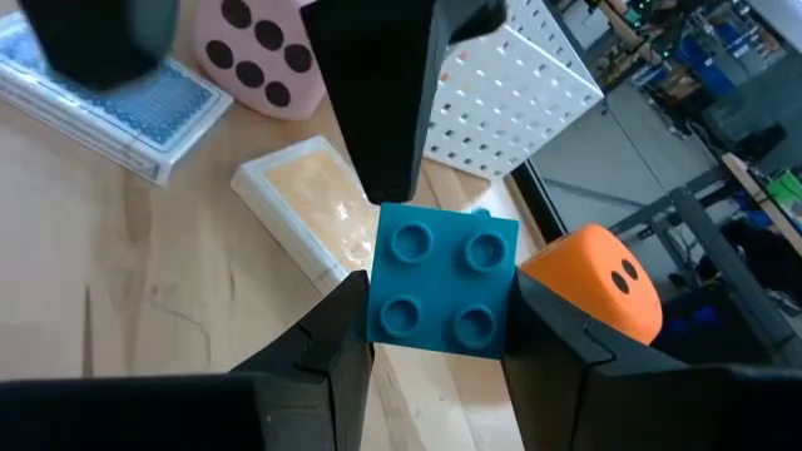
**Question:** Any idea how wide the teal brick near (446,291) is?
**Answer:** 0.031m

**Question:** Find the distance between the teal brick near (446,291) and the camera.
**Answer:** 0.092m

